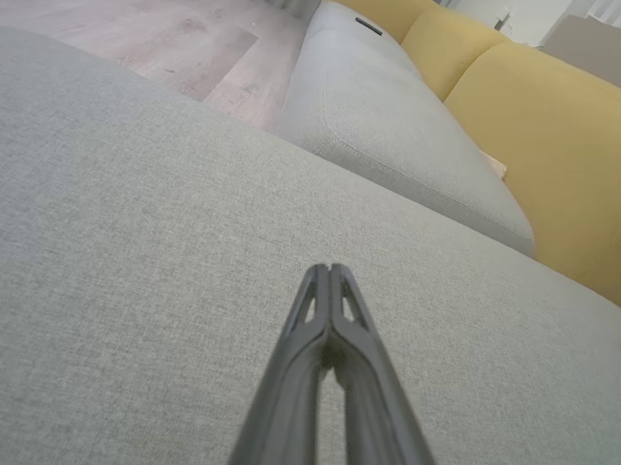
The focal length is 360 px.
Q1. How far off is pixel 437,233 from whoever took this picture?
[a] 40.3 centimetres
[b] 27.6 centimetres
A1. a

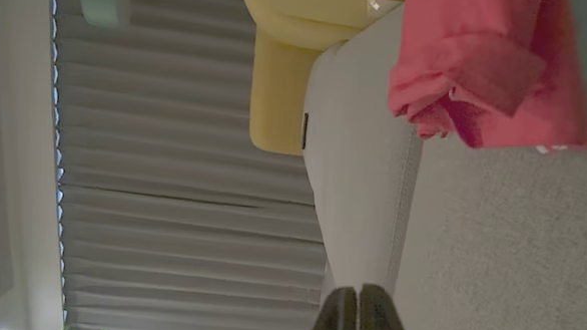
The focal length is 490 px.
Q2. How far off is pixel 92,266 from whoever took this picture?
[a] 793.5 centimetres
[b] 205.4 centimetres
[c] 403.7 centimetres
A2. c

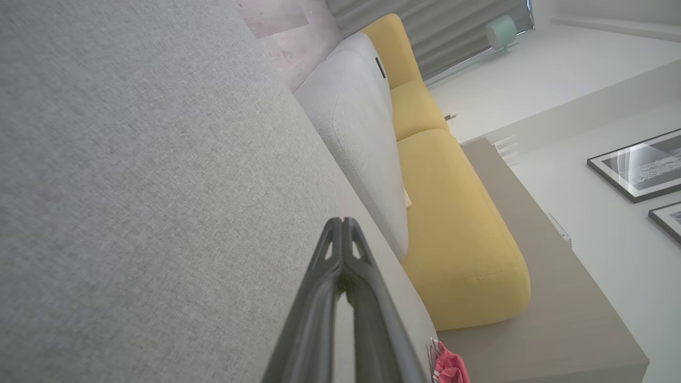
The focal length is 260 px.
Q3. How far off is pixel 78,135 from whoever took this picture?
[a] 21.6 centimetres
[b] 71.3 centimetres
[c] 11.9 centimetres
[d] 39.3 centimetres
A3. c

